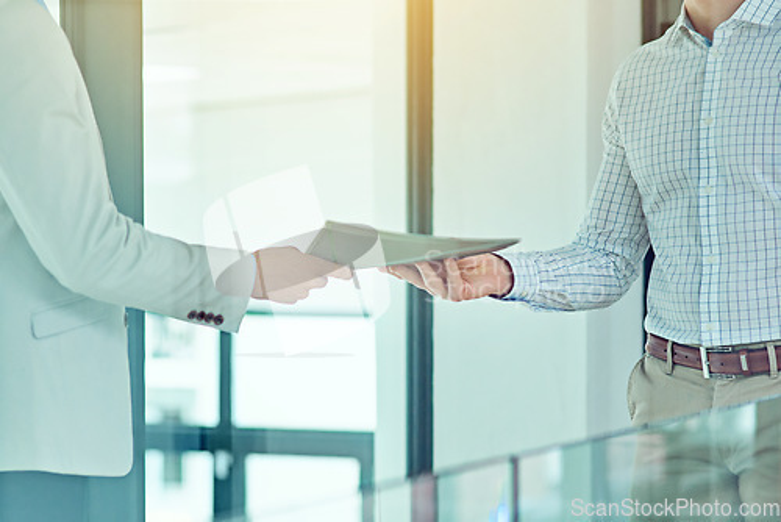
the shirt sleeve @ (592, 244) distance from viewpoint:
1.91 metres.
range the point at (78, 197) to the shirt cuff @ (520, 277):
0.59 metres.
distance from the shirt sleeve @ (592, 244) to the paper document @ (391, 246):
0.28 metres.
the paper document @ (391, 246) depth value:
1.94 metres.
